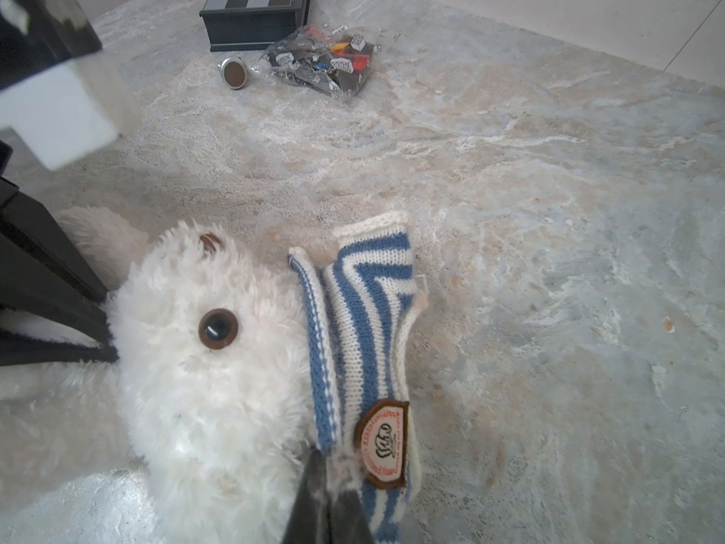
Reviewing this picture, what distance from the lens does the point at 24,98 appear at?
0.07 meters

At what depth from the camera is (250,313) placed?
120 millimetres

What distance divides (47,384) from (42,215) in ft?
0.26

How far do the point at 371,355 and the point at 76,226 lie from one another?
6.51 inches

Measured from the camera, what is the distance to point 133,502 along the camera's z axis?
0.16 meters

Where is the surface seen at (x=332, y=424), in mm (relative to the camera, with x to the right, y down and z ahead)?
(-10, 46, 96)

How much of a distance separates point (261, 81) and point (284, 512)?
40.9 centimetres

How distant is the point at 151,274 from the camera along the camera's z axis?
0.394ft

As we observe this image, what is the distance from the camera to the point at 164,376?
4.45 inches

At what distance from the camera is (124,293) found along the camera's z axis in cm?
12.3

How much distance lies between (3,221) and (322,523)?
0.513ft

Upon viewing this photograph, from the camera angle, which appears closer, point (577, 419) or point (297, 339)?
point (297, 339)

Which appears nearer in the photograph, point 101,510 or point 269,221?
point 101,510

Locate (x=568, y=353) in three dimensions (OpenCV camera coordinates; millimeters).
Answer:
(137, 53, 228)

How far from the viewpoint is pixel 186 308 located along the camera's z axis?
0.12 metres

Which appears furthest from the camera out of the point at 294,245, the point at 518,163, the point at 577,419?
the point at 518,163

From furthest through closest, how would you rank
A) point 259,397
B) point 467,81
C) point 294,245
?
point 467,81
point 294,245
point 259,397

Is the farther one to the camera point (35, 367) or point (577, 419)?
point (577, 419)

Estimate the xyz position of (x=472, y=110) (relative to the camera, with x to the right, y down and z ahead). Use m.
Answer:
(0.112, -0.158, 0.356)

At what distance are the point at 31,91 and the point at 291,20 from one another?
39.8cm

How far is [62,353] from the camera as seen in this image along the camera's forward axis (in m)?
0.12

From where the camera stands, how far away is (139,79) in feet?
1.20

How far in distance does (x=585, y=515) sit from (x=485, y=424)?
2.45 inches
